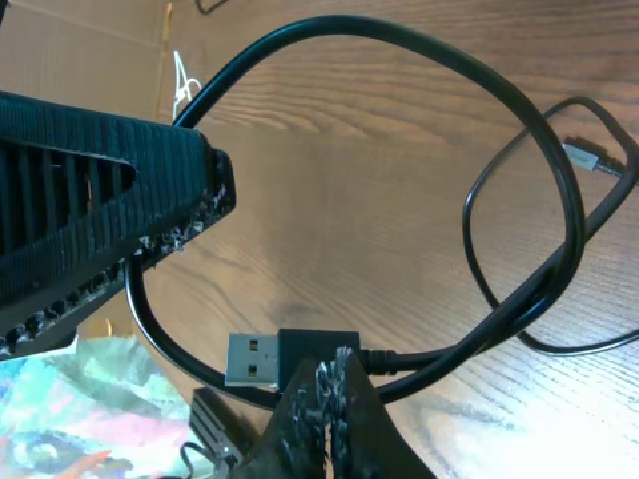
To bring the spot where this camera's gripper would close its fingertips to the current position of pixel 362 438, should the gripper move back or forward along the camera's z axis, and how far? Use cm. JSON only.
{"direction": "back", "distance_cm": 3.6}

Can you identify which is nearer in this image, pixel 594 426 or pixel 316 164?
pixel 594 426

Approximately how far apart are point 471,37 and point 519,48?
0.140 feet

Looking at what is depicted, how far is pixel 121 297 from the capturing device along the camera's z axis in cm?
89.7

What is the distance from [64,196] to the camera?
0.091 meters

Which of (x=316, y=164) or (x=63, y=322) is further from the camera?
(x=316, y=164)

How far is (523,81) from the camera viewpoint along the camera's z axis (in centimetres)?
29.8

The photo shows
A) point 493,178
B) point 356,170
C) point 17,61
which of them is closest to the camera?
point 493,178

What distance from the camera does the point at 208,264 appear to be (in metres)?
0.654

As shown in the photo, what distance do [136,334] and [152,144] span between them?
91.1 cm

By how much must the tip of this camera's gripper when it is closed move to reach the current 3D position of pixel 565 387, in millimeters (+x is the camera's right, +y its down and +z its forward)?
(156, 60, 178)

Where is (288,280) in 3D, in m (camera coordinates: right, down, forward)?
(-0.036, 0.047, 0.498)

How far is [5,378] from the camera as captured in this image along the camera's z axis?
0.800 m

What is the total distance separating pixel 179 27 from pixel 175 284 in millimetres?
463

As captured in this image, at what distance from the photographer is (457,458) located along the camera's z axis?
1.076 feet

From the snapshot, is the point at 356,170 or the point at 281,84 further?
the point at 281,84

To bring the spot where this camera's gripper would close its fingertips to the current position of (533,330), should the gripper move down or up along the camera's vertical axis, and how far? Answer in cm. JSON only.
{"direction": "down", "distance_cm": 2.7}

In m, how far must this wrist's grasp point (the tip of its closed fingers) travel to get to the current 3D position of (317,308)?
0.364

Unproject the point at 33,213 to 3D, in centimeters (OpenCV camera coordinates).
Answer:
(-5.9, -0.5, 8.9)

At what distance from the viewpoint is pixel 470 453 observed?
32.0 centimetres

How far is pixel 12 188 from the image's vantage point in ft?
0.296

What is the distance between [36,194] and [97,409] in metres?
1.011

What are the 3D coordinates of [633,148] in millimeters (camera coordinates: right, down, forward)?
(181, -53, 249)

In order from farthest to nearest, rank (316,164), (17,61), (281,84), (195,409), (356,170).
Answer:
(17,61), (195,409), (281,84), (316,164), (356,170)

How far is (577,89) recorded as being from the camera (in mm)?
272

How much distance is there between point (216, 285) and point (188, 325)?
12.0 centimetres

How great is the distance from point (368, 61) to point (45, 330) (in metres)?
0.379
